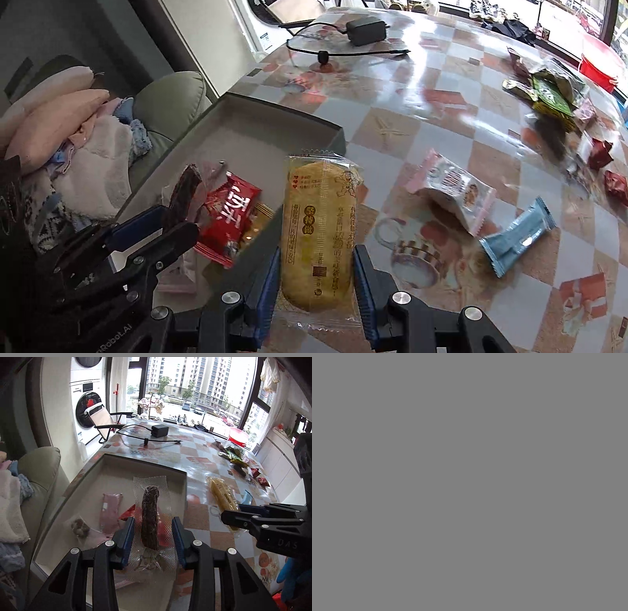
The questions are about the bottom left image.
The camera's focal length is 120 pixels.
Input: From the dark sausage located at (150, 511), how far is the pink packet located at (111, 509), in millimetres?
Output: 95 mm.
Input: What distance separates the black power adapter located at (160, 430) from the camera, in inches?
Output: 16.4 in.
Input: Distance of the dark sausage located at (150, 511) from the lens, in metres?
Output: 0.126 m.
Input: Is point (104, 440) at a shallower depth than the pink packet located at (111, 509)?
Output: No.
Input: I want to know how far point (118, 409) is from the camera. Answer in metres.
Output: 1.499 m.
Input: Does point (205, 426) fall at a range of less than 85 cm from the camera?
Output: No.
